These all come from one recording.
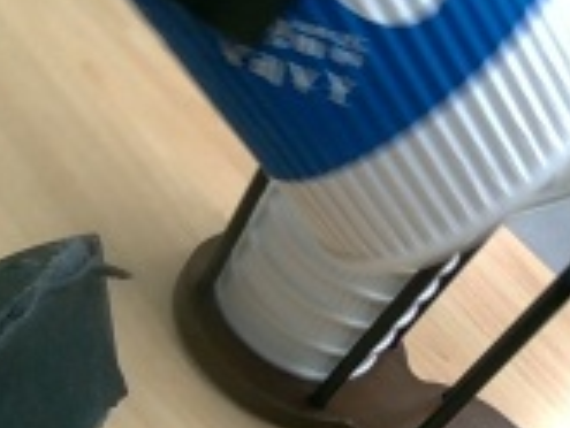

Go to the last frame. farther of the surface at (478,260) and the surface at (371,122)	surface at (478,260)
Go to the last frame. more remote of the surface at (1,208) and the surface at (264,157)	surface at (1,208)
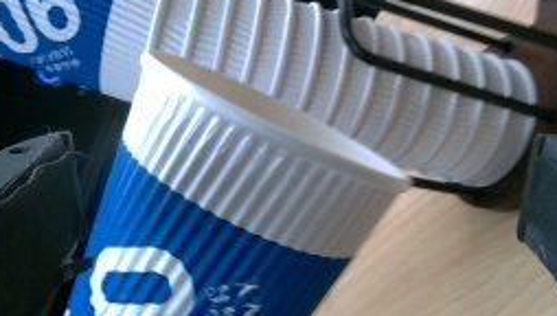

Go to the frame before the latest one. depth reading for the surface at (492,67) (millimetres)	117
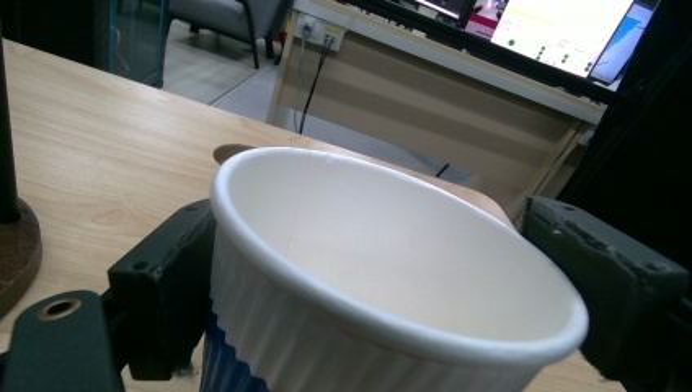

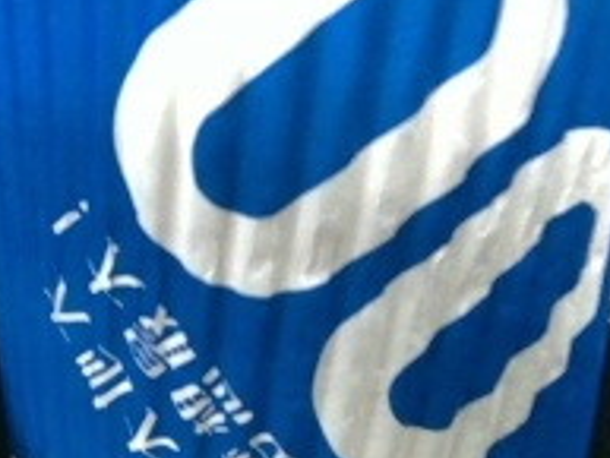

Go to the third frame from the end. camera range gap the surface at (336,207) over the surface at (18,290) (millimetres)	32
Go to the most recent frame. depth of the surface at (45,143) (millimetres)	53
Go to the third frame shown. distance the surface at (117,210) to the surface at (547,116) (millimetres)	1521
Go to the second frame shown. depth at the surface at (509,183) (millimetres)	268
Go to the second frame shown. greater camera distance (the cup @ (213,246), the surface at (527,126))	surface at (527,126)
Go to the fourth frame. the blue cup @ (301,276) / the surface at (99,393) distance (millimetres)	21
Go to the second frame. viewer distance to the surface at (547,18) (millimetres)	262
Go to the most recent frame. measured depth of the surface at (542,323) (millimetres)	61
